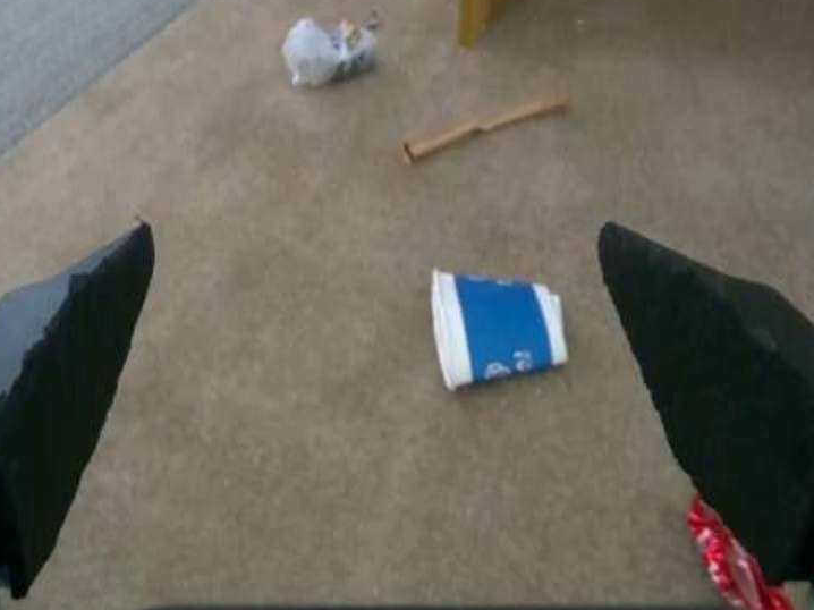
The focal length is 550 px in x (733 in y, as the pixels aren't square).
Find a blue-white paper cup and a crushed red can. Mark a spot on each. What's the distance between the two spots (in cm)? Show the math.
Blue-white paper cup: at (498, 324), depth ~ 50.7 cm
Crushed red can: at (736, 574), depth ~ 35.6 cm
Difference in the image plane ~ 15.6 cm
Depth difference = 50.7 - 35.6 = 15.1 cm
Straight-line distance = sqrt(difference in the image plane**2 + depth difference**2) = sqrt(15.6**2 + 15.1**2) = 21.7 cm
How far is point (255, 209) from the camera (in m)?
0.684
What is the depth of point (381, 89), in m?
0.837
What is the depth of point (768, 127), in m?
0.692
